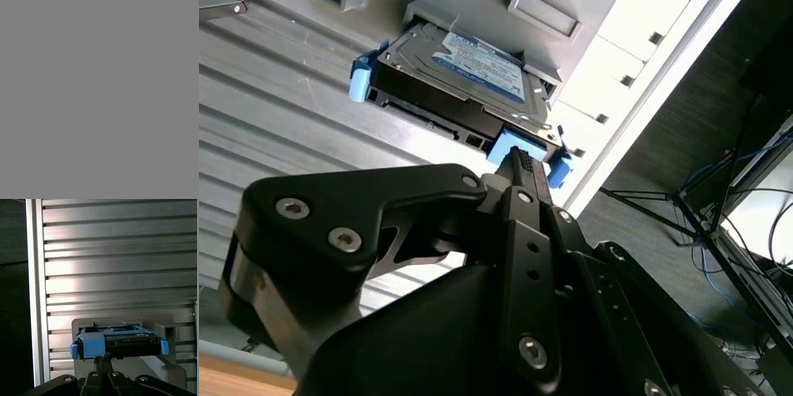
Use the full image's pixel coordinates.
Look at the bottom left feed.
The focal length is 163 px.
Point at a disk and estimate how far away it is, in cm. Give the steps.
Position in the image: (129, 344)
Opposite edges: (71, 343), (166, 340)
Span in pixels = √((166 − 71)² + (343 − 340)²) = 95 px
True span ≈ 11.2 cm
Depth = focal length × true span ÷ span in pixels = 163 × 11.2 ÷ 95 = 19.2 cm
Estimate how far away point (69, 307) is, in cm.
35.2
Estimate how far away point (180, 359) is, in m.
0.347
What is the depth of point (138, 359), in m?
0.341
